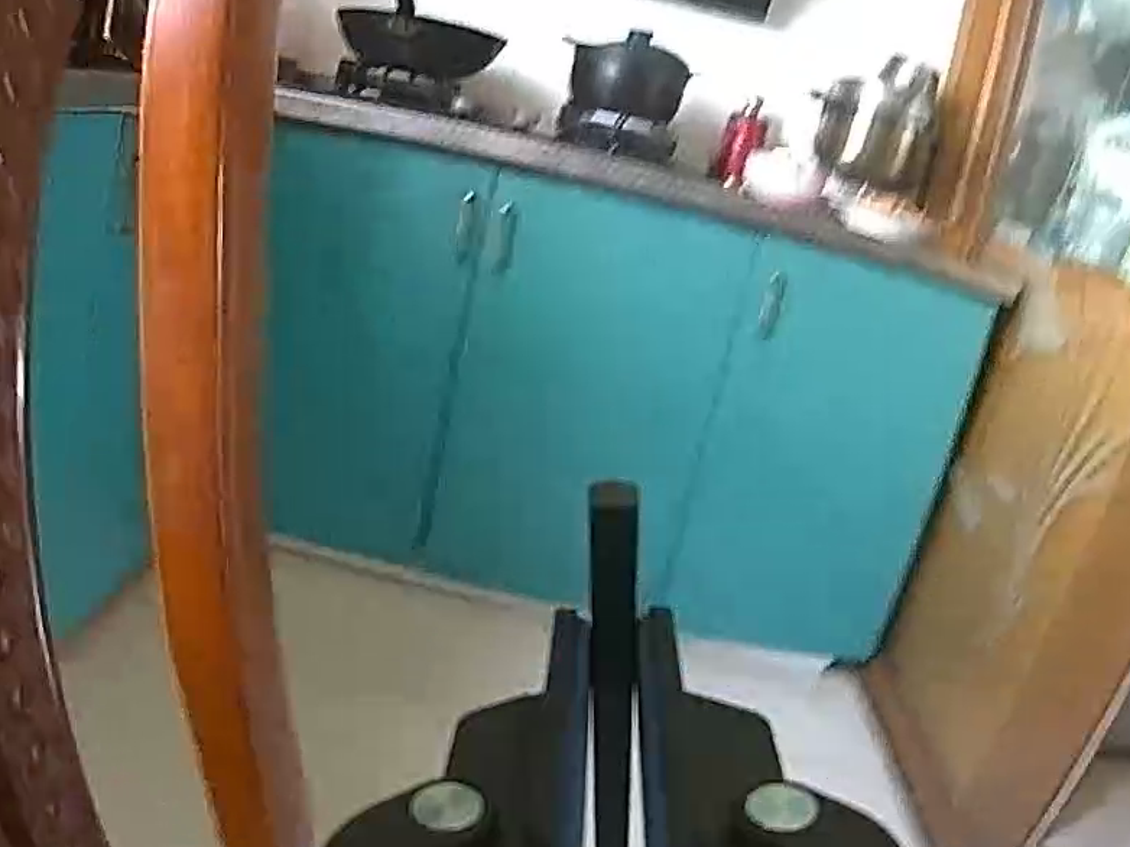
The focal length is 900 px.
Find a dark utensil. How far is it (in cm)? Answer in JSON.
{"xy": [630, 80], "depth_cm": 146.2}
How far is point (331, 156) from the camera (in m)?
1.281
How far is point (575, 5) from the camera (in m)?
1.652
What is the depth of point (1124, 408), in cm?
99.1
